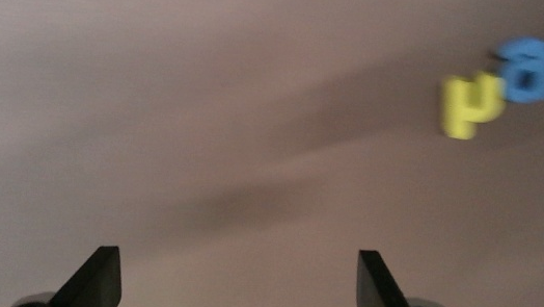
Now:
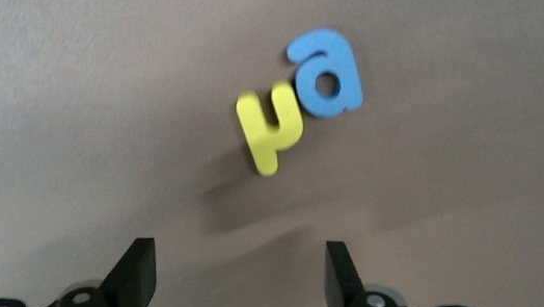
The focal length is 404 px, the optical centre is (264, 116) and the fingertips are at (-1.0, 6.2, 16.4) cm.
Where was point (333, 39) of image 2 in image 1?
out of view
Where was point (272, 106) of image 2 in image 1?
[479, 89]
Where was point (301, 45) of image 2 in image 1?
[516, 47]
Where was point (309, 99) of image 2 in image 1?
[510, 88]
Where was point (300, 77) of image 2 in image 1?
[509, 72]
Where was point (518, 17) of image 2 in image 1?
out of view
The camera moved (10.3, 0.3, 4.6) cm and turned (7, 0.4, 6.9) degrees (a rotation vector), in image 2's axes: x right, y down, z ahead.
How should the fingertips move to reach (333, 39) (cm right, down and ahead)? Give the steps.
Match in image 1: out of view, so can't triangulate
Depth ≈ 15.0 cm
Right of the camera = (x - centre x) × depth / focal length = (333 - 264) × 15.0 / 404 = 2.6 cm
Down from the camera = (y - centre y) × depth / focal length = (39 - 116) × 15.0 / 404 = -2.9 cm
Offset = (right, down, depth) - fingertips = (2.6, -2.9, 15.0) - (-1.0, 6.2, 16.4) = (3.6, -9.1, -1.4) cm
Between the fingers? no
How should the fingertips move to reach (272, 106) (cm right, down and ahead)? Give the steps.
Match in image 1: (479, 89)
Lens distortion: small
With the camera's turn undone = (479, 89) rotated by (-7, -0.4, -6.9) degrees = (473, 113)
Disparity in x = 473 - 272 = 201 px
Pixels from centre = 473 - 264 = 209 px
Depth = (focal length × move right - pixels from centre × move ahead) / disparity = (404 × 10.3 - 209 × 4.6) / 201 = (4161.2 - 961.4) / 201 = 3199.8 / 201 = 15.9 cm
Right of the camera = (x - centre x) × depth / focal length = (272 - 264) × 15.9 / 404 = 0.3 cm
Down from the camera = (y - centre y) × depth / focal length = (106 - 116) × 15.9 / 404 = -0.4 cm
Offset = (right, down, depth) - fingertips = (0.3, -0.4, 15.9) - (-1.0, 6.2, 16.4) = (1.3, -6.6, -0.5) cm
Between the fingers? no
